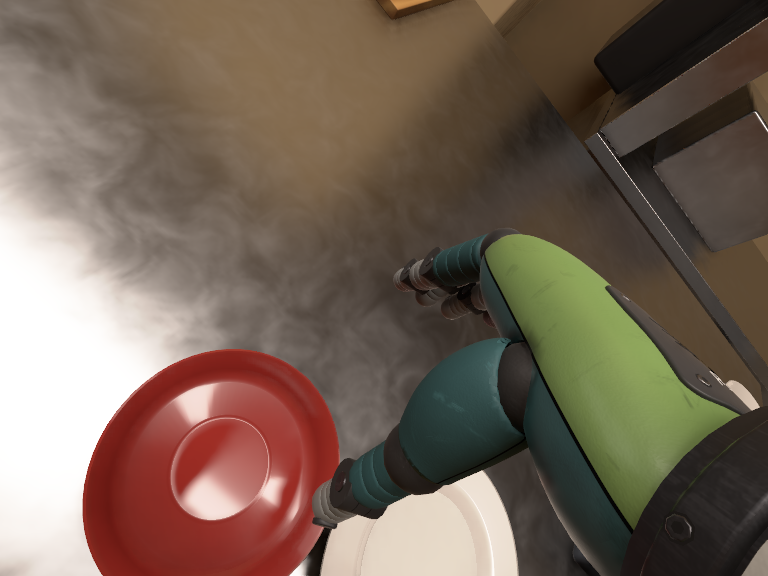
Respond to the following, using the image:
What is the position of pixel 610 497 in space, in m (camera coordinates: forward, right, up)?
(0.065, 0.038, -0.035)

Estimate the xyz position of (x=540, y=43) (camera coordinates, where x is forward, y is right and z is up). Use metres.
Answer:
(1.729, 0.686, 1.072)

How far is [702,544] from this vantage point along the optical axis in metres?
0.05

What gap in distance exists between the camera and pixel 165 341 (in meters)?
0.34

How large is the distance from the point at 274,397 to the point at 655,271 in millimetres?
1042

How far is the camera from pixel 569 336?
87 mm

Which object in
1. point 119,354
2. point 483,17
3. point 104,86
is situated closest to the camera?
point 119,354

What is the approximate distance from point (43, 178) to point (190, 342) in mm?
179

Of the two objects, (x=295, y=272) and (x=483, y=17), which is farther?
(x=483, y=17)

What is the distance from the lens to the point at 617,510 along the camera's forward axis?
0.06 metres

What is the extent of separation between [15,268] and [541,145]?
0.92 metres

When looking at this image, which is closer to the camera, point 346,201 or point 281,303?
point 281,303

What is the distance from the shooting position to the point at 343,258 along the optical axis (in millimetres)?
471

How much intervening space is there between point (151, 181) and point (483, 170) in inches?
21.18

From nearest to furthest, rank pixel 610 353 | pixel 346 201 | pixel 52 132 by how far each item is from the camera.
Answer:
pixel 610 353 → pixel 52 132 → pixel 346 201

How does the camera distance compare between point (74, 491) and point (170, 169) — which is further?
point (170, 169)

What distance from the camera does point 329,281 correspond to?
1.471ft

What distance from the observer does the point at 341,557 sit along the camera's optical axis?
33.8 centimetres

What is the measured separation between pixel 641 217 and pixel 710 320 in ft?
1.15

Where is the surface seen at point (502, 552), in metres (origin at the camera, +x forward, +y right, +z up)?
(0.432, 0.130, -0.290)

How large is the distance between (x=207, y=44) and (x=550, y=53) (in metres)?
1.74

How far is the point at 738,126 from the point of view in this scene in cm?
105.2

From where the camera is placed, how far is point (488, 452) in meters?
0.10
